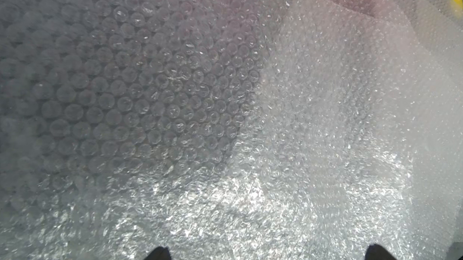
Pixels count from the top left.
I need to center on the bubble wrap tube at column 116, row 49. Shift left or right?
left

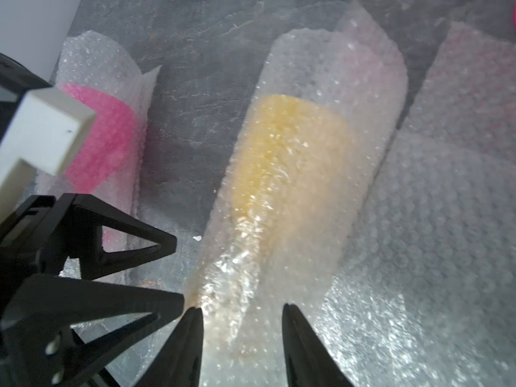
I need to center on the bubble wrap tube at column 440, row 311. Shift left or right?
right

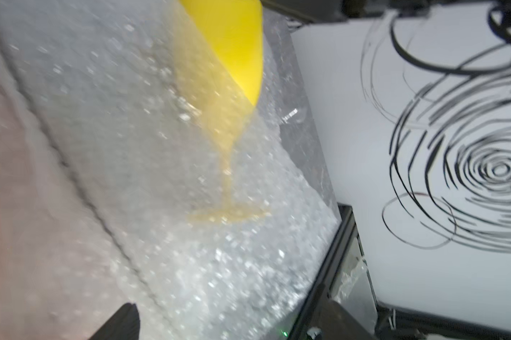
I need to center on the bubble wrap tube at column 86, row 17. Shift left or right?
left

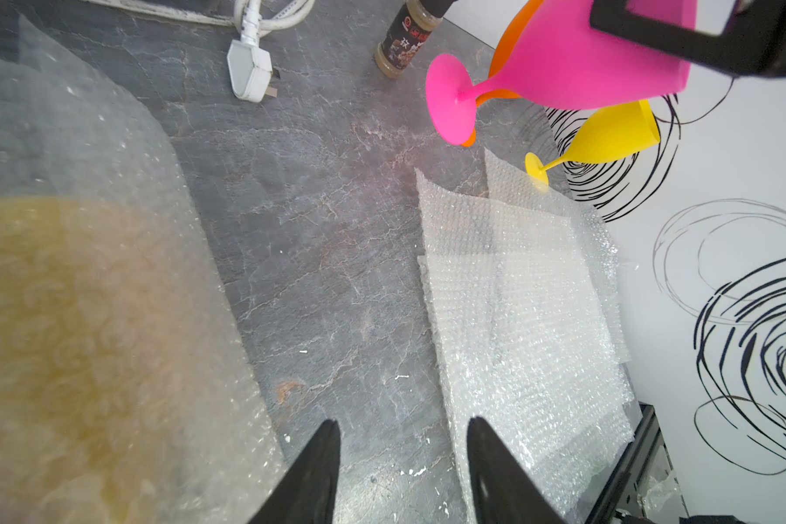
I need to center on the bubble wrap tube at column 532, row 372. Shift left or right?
right

